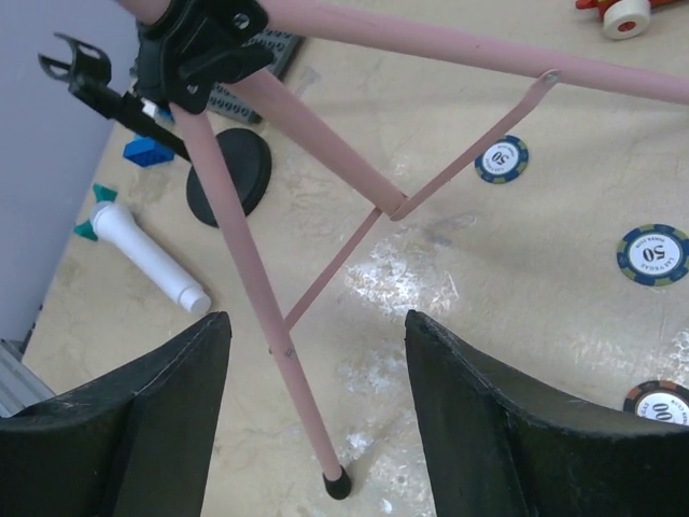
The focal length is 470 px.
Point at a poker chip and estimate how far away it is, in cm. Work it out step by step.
Pixel: (657, 255)
Edges: (655, 224), (655, 285)
Size in pixels = 285 - 224 = 61 px
Actual size ~ 3.9 cm
Distance from the camera = focal length * actual size / size in pixels = 470 * 3.9 / 61 = 30.0 cm
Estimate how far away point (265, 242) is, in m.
0.475
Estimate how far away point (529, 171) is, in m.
0.349
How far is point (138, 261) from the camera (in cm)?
53.0
